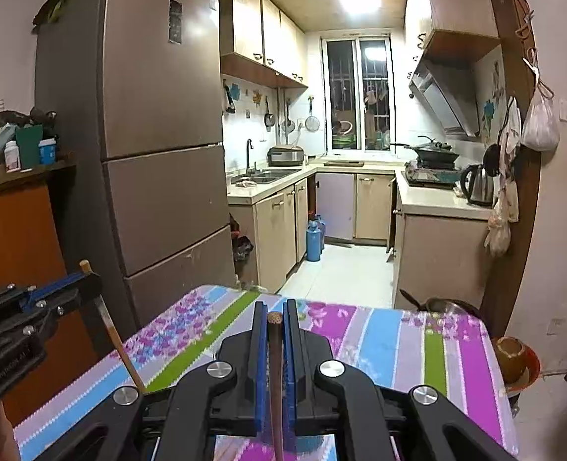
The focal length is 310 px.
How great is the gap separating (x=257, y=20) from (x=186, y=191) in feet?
5.268

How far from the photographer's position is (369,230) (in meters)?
2.953

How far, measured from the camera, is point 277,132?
10.715 feet

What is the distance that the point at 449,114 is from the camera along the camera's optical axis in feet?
6.144

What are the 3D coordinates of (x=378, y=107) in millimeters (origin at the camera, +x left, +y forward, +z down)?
(-1063, 3083, -1362)

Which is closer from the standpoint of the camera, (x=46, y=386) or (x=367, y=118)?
(x=46, y=386)

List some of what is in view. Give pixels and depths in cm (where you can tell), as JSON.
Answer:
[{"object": "orange cabinet", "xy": [2, 239]}, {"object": "darker chopstick", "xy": [277, 392]}, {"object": "tall fridge", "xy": [155, 115], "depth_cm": 83.4}, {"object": "striped floral cloth", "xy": [373, 338], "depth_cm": 59.1}]

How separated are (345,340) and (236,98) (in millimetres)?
2371

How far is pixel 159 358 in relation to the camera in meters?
0.541

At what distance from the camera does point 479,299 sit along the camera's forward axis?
1.389m

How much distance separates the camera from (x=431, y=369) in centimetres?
47.7

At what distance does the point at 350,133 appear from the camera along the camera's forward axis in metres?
3.265

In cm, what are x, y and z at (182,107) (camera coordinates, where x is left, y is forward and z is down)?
(33.9, 93.5, -41.8)

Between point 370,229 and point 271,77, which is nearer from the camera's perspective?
point 271,77

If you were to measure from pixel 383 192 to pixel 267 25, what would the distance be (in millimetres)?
1795

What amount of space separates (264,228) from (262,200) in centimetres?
16.8

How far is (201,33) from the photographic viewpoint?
3.109ft

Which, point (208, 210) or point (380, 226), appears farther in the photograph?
point (380, 226)
